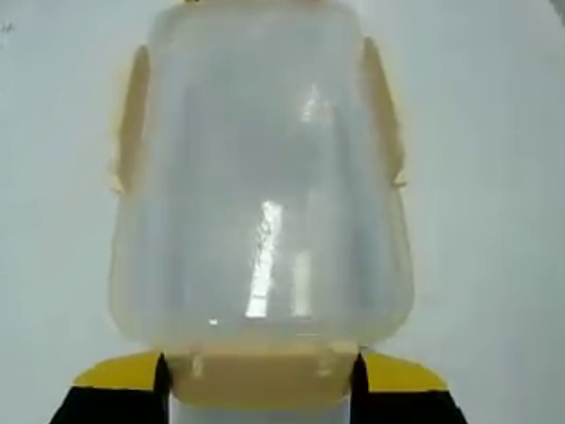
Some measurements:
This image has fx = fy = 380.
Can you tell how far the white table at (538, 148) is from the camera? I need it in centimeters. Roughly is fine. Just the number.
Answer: 22
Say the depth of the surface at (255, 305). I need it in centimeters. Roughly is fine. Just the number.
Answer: 16
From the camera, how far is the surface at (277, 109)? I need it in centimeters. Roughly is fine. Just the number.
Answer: 18
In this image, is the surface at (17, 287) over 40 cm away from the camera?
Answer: no
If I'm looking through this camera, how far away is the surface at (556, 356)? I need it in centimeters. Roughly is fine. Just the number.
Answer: 17
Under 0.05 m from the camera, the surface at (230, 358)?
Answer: no
